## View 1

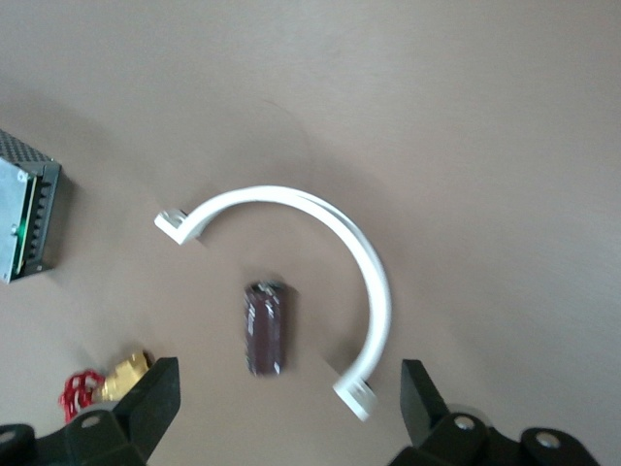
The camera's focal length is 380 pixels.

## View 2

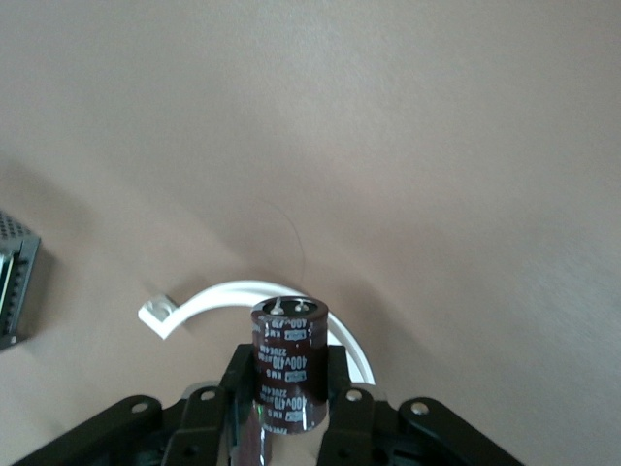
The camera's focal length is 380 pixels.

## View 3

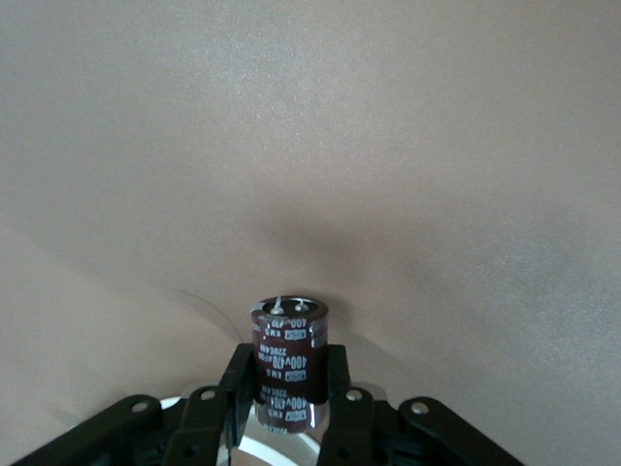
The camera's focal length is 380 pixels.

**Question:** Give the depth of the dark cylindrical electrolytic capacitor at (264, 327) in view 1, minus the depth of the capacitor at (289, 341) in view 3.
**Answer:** 4.7 inches.

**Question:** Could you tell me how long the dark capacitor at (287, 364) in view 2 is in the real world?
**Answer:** 2.1 inches.

